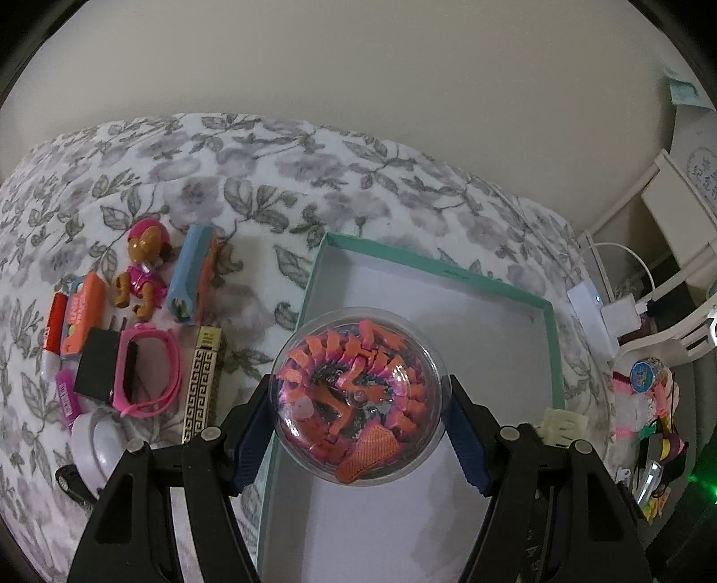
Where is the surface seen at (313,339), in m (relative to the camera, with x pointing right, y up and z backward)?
(-0.017, -0.012, -0.105)

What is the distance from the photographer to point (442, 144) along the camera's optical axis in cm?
33.9

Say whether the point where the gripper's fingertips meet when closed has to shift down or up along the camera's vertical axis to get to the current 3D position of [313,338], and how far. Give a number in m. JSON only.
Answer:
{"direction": "up", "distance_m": 0.023}

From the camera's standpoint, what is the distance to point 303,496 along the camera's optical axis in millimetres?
141

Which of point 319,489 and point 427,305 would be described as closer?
point 319,489

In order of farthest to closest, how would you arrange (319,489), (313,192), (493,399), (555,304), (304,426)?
(555,304) → (313,192) → (493,399) → (319,489) → (304,426)

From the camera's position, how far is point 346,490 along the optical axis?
14.8cm

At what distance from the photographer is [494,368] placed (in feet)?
0.69

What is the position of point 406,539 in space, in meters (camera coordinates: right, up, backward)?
(0.034, -0.159, -0.139)

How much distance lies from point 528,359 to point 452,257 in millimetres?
126

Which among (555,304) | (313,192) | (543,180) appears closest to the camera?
(313,192)

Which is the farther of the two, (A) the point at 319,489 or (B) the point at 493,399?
(B) the point at 493,399

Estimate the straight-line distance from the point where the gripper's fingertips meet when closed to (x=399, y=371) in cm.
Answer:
3.5

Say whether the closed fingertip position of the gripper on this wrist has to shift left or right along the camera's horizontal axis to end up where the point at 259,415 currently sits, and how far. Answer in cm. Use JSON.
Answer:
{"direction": "left", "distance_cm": 3.4}

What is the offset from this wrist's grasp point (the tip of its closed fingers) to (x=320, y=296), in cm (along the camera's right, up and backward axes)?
(-2.7, 4.3, -7.2)

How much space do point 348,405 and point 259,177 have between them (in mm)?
242

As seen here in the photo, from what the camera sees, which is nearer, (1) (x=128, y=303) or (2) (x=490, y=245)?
(1) (x=128, y=303)

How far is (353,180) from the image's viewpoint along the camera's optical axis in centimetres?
26.9

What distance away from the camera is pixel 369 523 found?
14.0 centimetres

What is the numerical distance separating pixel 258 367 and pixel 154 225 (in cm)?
13.7

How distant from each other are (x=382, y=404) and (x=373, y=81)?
37.3 centimetres

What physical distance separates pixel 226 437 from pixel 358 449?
0.151ft

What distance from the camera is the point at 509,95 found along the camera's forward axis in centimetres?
24.9

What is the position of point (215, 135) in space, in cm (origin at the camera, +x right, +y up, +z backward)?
(-17.9, 21.7, -26.3)

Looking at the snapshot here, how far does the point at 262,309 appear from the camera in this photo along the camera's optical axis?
19.1cm

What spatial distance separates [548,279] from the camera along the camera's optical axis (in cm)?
29.1

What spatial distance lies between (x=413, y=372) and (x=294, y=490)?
4.51 inches
